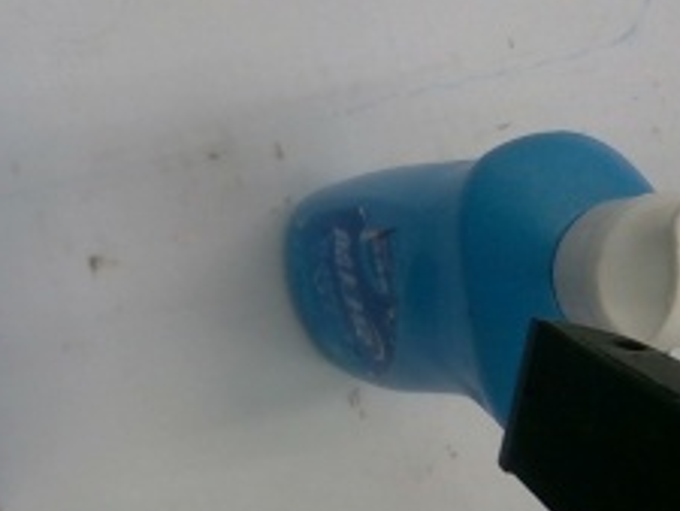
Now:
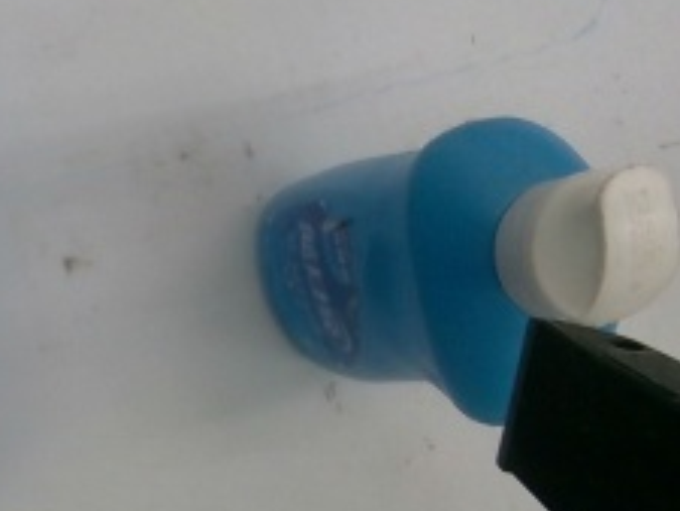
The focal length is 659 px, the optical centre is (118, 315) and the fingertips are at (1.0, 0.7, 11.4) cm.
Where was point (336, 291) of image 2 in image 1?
[373, 301]
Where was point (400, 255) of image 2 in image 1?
[448, 269]
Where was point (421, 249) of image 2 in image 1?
[473, 265]
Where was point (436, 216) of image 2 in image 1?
[490, 232]
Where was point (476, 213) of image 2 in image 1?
[534, 230]
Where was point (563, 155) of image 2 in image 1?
[627, 175]
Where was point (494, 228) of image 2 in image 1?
[553, 247]
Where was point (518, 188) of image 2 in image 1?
[580, 207]
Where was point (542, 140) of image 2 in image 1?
[604, 158]
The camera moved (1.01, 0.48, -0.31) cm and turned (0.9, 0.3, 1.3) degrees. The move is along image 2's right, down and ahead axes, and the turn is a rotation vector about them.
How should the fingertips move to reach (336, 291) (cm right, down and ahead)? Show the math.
Match in image 1: (373, 301)
Lens distortion: small
With the camera's turn undone = (373, 301) rotated by (-0.9, -0.3, -1.3) degrees = (369, 306)
Parallax in x = 369 - 336 = 33 px
Pixels from centre = 369 - 118 = 251 px
Depth = (focal length * move right - pixels from centre * move ahead) / parallax = (659 * 1.01 - 251 * (-0.31)) / 33 = (665.59 - (-77.81)) / 33 = 743.4 / 33 = 22.5 cm
Right of the camera = (x - centre x) * depth / focal length = (336 - 118) * 22.5 / 659 = 7.4 cm
Down from the camera = (y - centre y) * depth / focal length = (291 - 315) * 22.5 / 659 = -0.8 cm
From the fingertips = (right, down, depth) - fingertips = (7.4, -0.8, 22.5) - (1.0, 0.7, 11.4) = (6.4, -1.5, 11.1) cm
If I closed now, would that point be between the fingertips? no
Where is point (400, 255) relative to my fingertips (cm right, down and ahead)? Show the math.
Match in image 1: (448, 269)
Lens distortion: small
With the camera's turn undone = (448, 269) rotated by (-0.9, -0.3, -1.3) degrees = (442, 272)
Parallax in x = 442 - 400 = 42 px
Pixels from centre = 442 - 118 = 324 px
Depth = (focal length * move right - pixels from centre * move ahead) / parallax = (659 * 1.01 - 324 * (-0.31)) / 42 = (665.59 - (-100.44)) / 42 = 766.03 / 42 = 18.2 cm
Right of the camera = (x - centre x) * depth / focal length = (400 - 118) * 18.2 / 659 = 7.8 cm
Down from the camera = (y - centre y) * depth / focal length = (255 - 315) * 18.2 / 659 = -1.7 cm
From the fingertips = (right, down, depth) - fingertips = (7.8, -1.7, 18.2) - (1.0, 0.7, 11.4) = (6.8, -2.4, 6.8) cm
If I closed now, would that point be between the fingertips? no
